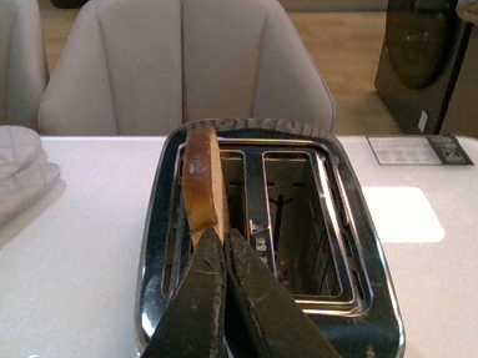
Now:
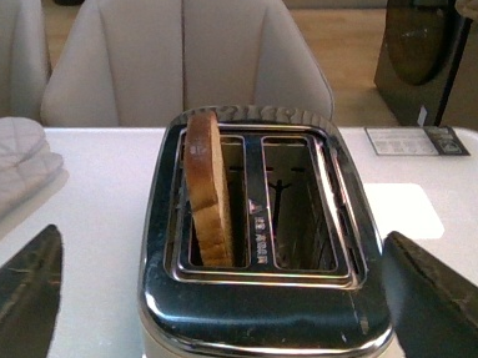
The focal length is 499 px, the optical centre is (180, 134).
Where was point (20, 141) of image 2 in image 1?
[17, 151]
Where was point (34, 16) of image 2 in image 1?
[31, 22]
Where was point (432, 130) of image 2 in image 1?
[435, 138]
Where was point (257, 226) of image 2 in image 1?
[258, 247]
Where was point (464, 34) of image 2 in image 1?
[465, 38]
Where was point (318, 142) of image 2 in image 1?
[321, 157]
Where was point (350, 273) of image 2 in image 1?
[354, 299]
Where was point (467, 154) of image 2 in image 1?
[471, 163]
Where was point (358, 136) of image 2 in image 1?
[360, 145]
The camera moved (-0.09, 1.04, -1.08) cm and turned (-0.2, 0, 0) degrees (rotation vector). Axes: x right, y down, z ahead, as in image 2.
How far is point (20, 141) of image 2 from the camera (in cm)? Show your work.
Same point in image 1: (17, 151)
Lens distortion: small
Without the rotation = (17, 151) rotated by (0.2, 0, 0) degrees = (17, 149)
Disparity in y = 149 - 141 = 8 px, too small to triangulate
Depth ≈ 69.5 cm
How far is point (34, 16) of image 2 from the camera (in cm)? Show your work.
Same point in image 1: (31, 22)
Lens distortion: small
Without the rotation = (31, 22) rotated by (0.2, 0, 0) degrees = (31, 20)
Disparity in y = 20 - 16 = 4 px, too small to triangulate
Depth ≈ 91.0 cm
